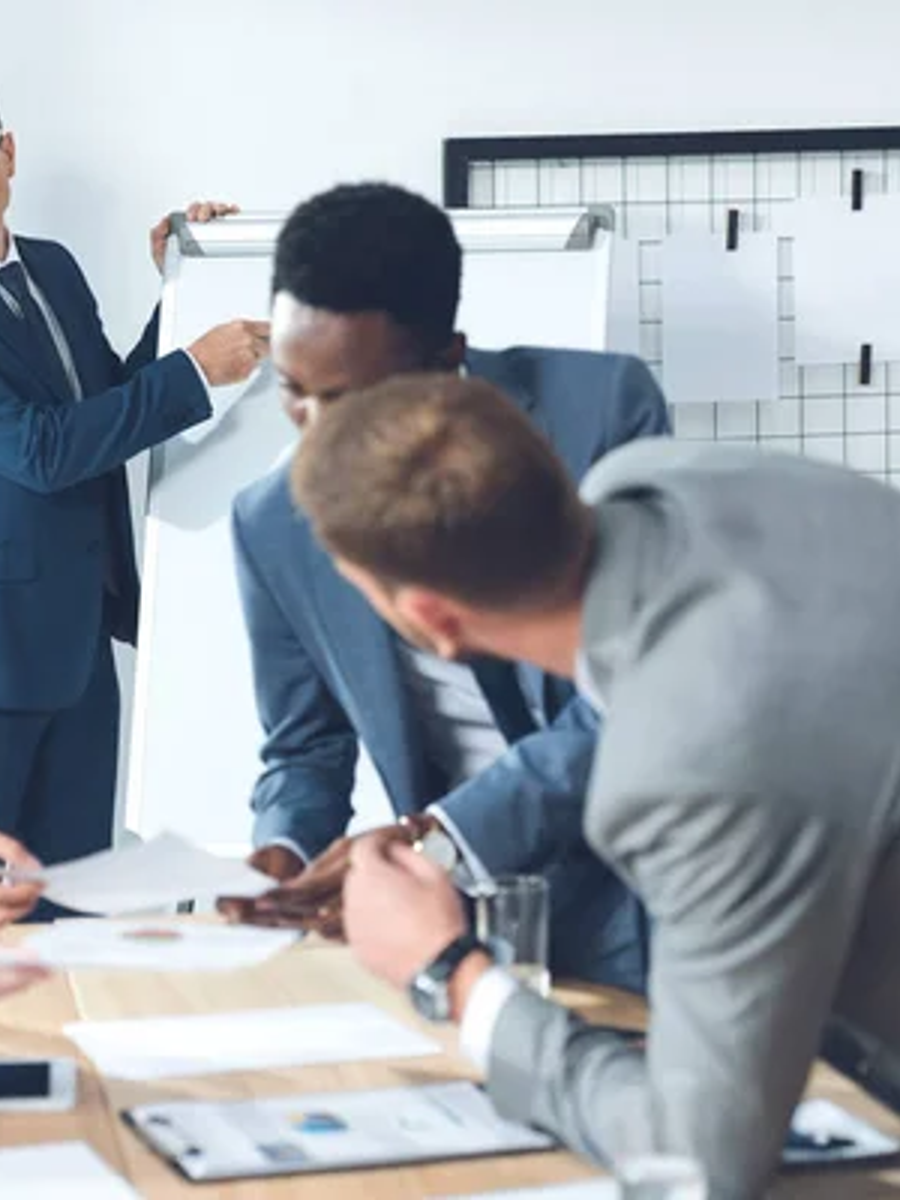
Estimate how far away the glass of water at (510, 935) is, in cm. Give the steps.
Edge pixels: (538, 876), (541, 995)
Real size ≈ 9.3 cm
Apparent size = √((541 - 538)² + (995 - 876)²) = 119 px
Focal length ≈ 2280 px
Depth = focal length · real size / apparent size = 2280 · 9.3 / 119 = 178.2 cm
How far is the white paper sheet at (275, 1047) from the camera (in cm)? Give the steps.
Edge pixels: (81, 1055), (421, 1031)
Real size ≈ 28.2 cm
Apparent size = √((421 - 81)² + (1055 - 1031)²) = 341 px
Depth = focal length · real size / apparent size = 2280 · 28.2 / 341 = 188.6 cm
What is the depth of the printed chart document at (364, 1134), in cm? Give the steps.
Edge pixels: (162, 1161), (546, 1134)
Real size ≈ 27.5 cm
Apparent size = √((546 - 162)² + (1161 - 1134)²) = 385 px
Depth = focal length · real size / apparent size = 2280 · 27.5 / 385 = 162.9 cm
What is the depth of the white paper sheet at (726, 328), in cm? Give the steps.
Edge pixels: (710, 233), (710, 403)
Real size ≈ 31.7 cm
Apparent size = 403 - 233 = 170 px
Depth = focal length · real size / apparent size = 2280 · 31.7 / 170 = 425.2 cm
